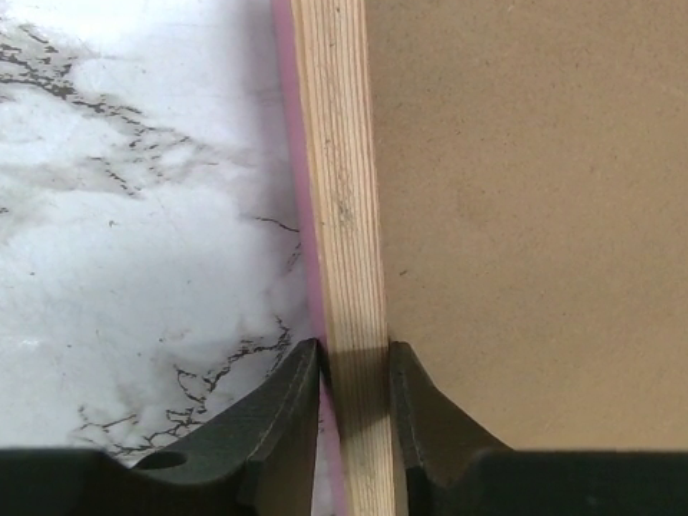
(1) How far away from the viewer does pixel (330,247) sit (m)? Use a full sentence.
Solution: Pixel (330,247) lies at roughly 0.126 m from the camera.
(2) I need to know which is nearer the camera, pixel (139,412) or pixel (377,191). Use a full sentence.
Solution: Of the two, pixel (139,412) and pixel (377,191), the one nearest the camera is pixel (377,191).
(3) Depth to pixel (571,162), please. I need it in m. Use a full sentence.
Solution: From where the picture was taken, pixel (571,162) is about 0.148 m away.
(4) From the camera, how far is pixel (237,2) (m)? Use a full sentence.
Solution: The distance from the camera to pixel (237,2) comes out to 0.125 m.
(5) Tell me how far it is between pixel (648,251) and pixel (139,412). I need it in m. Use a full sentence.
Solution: Going straight from pixel (648,251) to pixel (139,412) covers 0.152 m.
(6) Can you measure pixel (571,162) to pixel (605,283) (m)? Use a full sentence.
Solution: The straight-line distance between pixel (571,162) and pixel (605,283) is 0.041 m.
